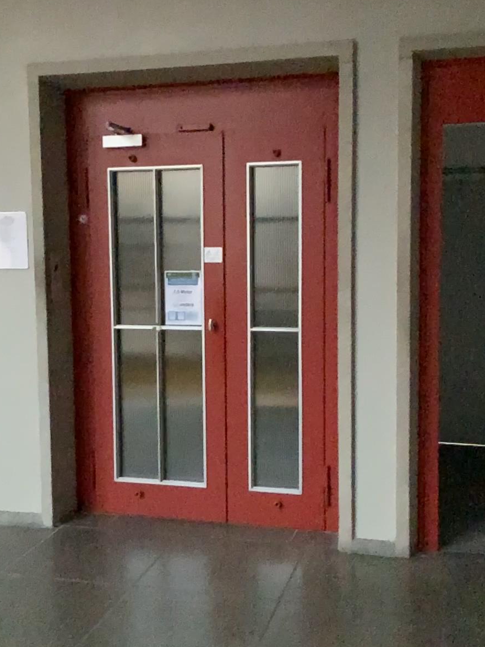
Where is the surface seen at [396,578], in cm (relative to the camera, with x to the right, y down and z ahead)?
(69, 115, 398)

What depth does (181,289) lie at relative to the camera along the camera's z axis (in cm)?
478

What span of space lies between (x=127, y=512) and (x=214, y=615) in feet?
4.57

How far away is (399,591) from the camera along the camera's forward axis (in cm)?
383

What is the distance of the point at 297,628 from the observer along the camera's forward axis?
3465mm

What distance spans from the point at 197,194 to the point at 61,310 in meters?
0.97

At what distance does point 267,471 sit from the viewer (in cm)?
478

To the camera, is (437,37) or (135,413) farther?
(135,413)

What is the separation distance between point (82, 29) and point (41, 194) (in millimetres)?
877

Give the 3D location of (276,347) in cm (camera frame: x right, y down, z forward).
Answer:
(18, 13, 471)

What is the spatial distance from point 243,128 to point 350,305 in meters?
1.11

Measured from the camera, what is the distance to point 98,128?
4.71m

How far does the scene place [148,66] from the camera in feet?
14.4

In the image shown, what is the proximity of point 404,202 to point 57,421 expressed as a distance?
2162 millimetres

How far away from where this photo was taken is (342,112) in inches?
164

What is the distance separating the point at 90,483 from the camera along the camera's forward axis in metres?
4.86

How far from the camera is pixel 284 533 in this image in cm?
460

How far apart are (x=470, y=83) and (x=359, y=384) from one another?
152 centimetres

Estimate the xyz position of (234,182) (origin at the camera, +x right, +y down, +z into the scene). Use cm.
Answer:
(-4, -74, 459)
